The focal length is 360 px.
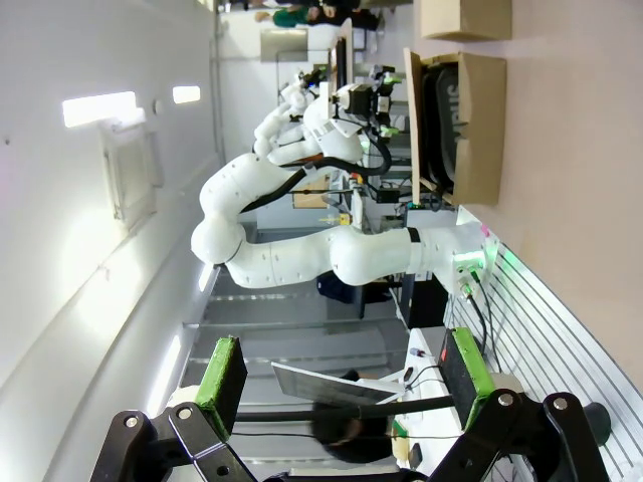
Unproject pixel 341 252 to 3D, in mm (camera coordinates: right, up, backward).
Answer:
(44, -8, -835)

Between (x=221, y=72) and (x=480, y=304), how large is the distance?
5.55 metres

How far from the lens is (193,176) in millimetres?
4124

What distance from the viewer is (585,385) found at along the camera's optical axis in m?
0.47

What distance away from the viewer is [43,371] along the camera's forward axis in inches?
59.92

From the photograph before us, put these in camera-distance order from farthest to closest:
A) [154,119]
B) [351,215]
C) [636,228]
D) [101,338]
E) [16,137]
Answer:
[154,119] > [351,215] > [101,338] > [16,137] > [636,228]

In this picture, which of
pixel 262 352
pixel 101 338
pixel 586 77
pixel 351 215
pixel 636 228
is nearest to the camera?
pixel 636 228

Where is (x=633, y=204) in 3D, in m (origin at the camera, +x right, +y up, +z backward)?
(0.309, 0.044, -0.266)

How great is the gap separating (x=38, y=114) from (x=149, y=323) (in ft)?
6.44

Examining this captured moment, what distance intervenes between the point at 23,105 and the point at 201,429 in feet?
7.34

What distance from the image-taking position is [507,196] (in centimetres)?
52.1

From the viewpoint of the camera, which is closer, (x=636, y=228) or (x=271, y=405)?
(x=636, y=228)

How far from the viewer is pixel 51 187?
1.72 m

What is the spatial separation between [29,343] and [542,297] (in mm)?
2180

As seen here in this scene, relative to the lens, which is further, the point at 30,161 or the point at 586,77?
the point at 30,161

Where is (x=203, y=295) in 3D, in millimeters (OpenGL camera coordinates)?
(-1421, -563, -4220)

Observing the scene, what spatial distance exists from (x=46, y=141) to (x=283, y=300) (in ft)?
10.93

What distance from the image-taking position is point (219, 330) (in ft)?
13.16

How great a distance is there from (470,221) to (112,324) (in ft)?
7.97

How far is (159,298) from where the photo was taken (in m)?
3.14

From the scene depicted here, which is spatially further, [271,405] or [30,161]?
[271,405]

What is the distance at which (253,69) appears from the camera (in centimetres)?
521.2

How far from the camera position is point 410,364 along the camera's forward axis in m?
1.13
